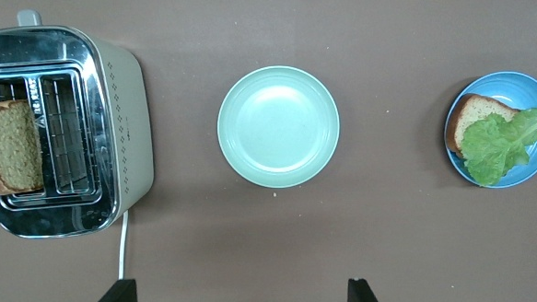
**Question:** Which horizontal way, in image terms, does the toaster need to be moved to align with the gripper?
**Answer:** right

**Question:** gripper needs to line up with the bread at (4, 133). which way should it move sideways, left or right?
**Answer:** left

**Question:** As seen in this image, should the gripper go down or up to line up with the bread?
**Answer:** up

